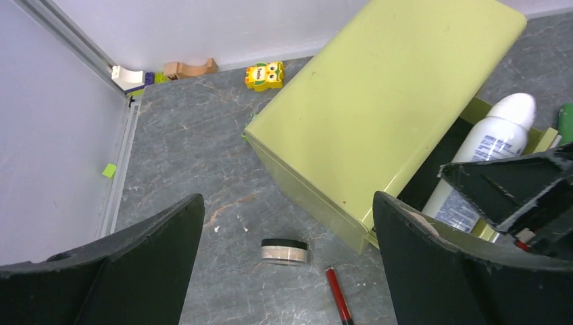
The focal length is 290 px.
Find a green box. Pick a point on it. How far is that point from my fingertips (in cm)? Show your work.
Where the fingertips would meet: pixel (287, 200), depth: about 14.9 cm
Green box: pixel (378, 101), depth: about 27.3 cm
Forward = object depth - fingertip depth = 27.3 - 14.9 = 12.4 cm
Right of the fingertips: about 8.4 cm
Down from the fingertips: about -7.6 cm
Distance = sqrt(forward^2 + right^2 + down^2) = sqrt(12.4^2 + 8.4^2 + (-7.6)^2) = 16.8 cm
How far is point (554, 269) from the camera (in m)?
0.05
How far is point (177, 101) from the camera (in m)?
0.58
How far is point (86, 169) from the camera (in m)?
0.55
